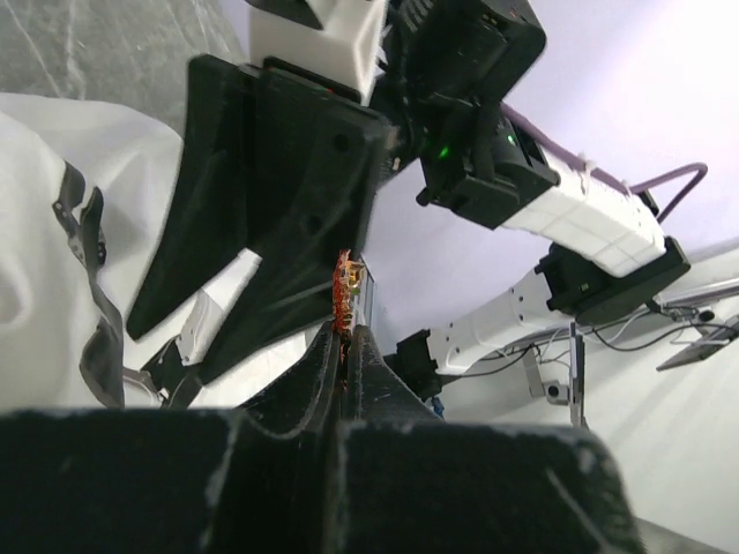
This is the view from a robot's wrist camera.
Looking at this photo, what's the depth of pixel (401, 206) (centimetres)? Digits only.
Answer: 85.0
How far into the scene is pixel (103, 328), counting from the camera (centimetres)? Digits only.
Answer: 20.7
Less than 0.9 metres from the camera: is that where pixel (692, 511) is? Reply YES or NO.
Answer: NO
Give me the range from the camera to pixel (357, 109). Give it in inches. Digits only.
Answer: 6.7
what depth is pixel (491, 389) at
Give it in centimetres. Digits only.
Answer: 130.4
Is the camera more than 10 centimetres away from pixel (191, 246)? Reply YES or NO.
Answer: YES
